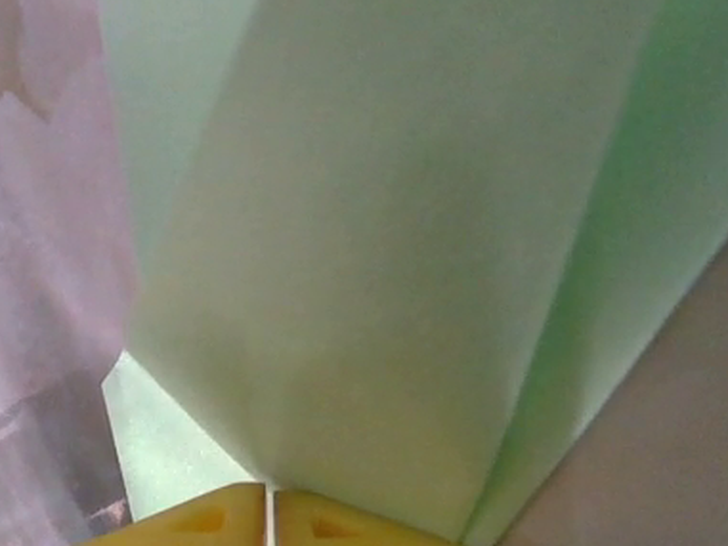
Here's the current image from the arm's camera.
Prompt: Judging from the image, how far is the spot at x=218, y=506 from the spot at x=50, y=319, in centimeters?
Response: 8.8 cm

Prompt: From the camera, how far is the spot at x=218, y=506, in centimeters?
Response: 8.2 cm

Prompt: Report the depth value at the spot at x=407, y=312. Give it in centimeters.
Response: 7.2 cm

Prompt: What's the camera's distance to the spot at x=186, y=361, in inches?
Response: 4.1 in

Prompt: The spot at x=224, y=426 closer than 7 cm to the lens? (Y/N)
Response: N

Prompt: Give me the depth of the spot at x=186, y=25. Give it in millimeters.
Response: 82 mm

